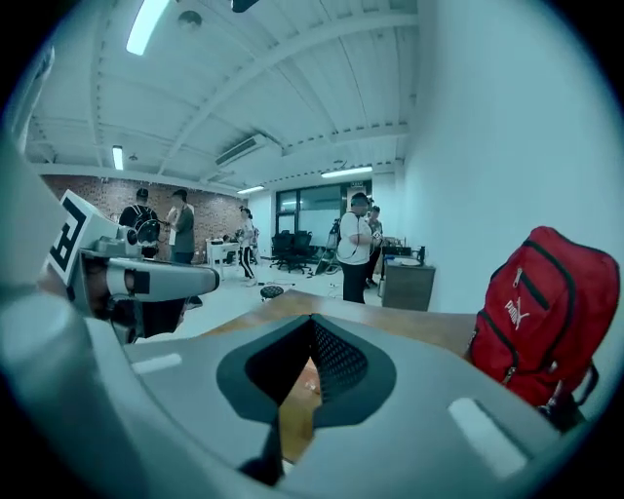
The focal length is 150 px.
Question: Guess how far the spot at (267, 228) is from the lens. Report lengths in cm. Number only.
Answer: 497.5

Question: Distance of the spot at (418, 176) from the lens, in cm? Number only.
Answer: 168.8

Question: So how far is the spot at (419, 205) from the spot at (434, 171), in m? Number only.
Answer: 0.694

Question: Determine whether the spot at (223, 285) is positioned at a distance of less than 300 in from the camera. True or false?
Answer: true

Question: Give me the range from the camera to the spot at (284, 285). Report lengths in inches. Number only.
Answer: 109.6

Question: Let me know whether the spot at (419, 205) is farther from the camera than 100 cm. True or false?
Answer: true

